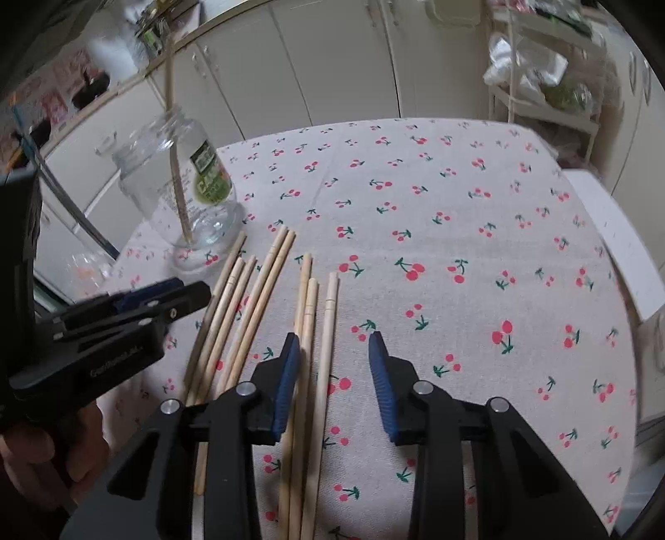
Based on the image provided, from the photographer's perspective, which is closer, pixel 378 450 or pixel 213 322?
pixel 378 450

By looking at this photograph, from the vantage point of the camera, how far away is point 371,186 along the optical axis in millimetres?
197

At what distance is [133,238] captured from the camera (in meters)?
0.264

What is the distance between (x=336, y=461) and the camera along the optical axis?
100 mm

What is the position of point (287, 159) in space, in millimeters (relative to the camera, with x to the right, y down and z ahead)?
(-51, -130, 254)

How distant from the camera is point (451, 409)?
0.065 m

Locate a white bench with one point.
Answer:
(602, 232)

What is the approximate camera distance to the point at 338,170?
0.717ft

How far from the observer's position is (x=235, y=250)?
0.640 ft

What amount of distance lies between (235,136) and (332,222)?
1.214 metres

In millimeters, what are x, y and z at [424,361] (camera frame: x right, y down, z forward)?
(45, 41, 118)

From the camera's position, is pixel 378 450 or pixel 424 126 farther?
pixel 424 126

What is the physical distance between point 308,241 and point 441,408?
0.463 feet

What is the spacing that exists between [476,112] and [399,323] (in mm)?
982

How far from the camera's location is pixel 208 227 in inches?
7.64

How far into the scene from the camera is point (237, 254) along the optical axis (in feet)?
0.631

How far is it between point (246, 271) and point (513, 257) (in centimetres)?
18.1
